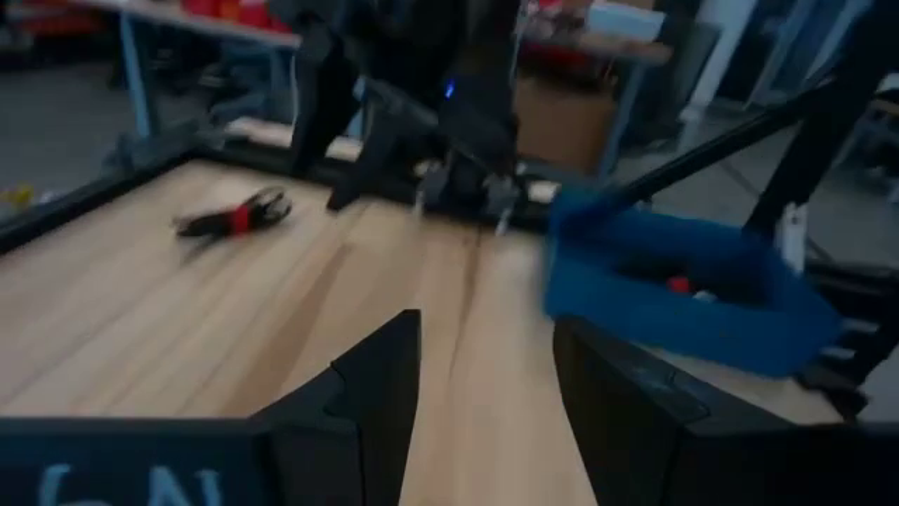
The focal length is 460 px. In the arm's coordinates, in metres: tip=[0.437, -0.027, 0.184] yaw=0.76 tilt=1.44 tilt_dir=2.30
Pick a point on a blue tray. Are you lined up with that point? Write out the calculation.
Blue tray: pixel (674, 294)
Spot straight below the gripper: below the picture
Error right in the picture ≈ 0.204 m
Error up in the picture ≈ 0.242 m
Picture right, in the arm's axes = (cos(yaw), sin(yaw)) = (cos(0.76), sin(0.76)) = (0.725, 0.689)
Picture up, in the arm's axes = (-sin(yaw), cos(yaw)) = (-0.689, 0.725)
Move = error right * picture right + error up * picture up = 0.204 * (0.725, 0.689) + 0.242 * (-0.689, 0.725) = (-0.019, 0.316) m
Target = tip + move = (0.437, -0.027) + (-0.019, 0.316) = (0.418, 0.289) m
Length of the move = sqrt((-0.019)^2 + 0.316^2) = 0.317 m
Lined up (within 0.02 m)? 0.317 >= 0.02, so no
